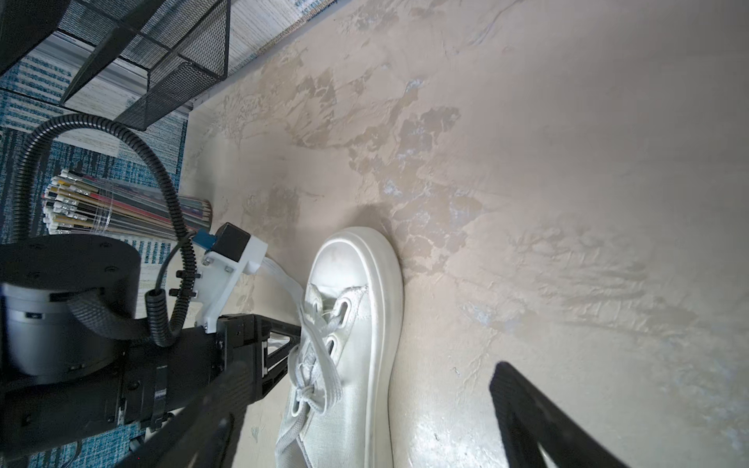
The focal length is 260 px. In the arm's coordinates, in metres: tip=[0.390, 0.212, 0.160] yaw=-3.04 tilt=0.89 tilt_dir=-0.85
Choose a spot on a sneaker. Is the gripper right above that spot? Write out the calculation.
Sneaker: pixel (334, 431)
Where the gripper would land: (473, 332)
Error right in the image ≈ -0.089 m
Error up in the image ≈ -0.065 m
Image right, in the arm's axes = (cos(yaw), sin(yaw)) = (cos(-3.04), sin(-3.04)) = (-0.995, -0.101)
Image up, in the arm's axes = (-sin(yaw), cos(yaw)) = (0.101, -0.995)
Move = error right × image right + error up × image up = -0.089 × (-0.995, -0.101) + (-0.065) × (0.101, -0.995) = (0.082, 0.074) m
Target = tip + move = (0.390, 0.212) + (0.082, 0.074) = (0.472, 0.286) m
Length of the move = √(0.082² + 0.074²) = 0.110 m
Lined up (within 0.02 m)? 0.110 ≥ 0.02, so no
